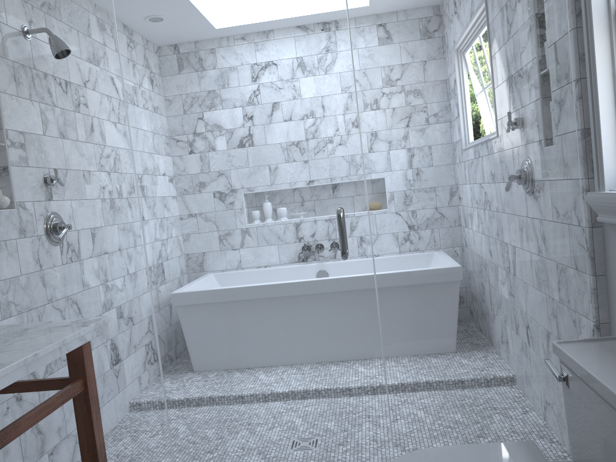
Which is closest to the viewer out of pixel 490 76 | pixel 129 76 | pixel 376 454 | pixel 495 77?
pixel 376 454

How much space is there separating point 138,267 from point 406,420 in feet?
9.63

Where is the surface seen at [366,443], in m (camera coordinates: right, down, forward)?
(0.42, 1.52, 3.81)

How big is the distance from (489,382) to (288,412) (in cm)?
176

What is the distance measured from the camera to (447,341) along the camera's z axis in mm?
4977

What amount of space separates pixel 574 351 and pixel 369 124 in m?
5.12

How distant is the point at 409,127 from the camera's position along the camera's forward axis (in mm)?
6312

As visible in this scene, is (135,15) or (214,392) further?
(135,15)

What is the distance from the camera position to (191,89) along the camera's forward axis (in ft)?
21.7

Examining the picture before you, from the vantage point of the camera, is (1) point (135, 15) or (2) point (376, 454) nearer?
(2) point (376, 454)

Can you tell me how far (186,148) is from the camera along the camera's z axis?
6.40m

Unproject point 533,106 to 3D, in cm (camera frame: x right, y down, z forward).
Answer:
(204, -112, 483)

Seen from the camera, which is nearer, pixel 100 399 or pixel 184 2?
pixel 100 399

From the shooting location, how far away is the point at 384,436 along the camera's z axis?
388 cm

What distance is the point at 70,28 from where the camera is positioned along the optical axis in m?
5.80

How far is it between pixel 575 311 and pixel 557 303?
16 centimetres

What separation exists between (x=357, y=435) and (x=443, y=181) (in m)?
3.28

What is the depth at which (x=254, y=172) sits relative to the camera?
619 centimetres

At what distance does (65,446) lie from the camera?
4.29 metres

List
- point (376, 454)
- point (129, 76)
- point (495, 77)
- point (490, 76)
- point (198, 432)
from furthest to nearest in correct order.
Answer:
1. point (129, 76)
2. point (490, 76)
3. point (495, 77)
4. point (198, 432)
5. point (376, 454)

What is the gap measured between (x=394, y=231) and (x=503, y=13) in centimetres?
247

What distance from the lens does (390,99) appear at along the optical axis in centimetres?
641

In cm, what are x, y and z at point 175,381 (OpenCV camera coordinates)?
(-121, 138, 490)
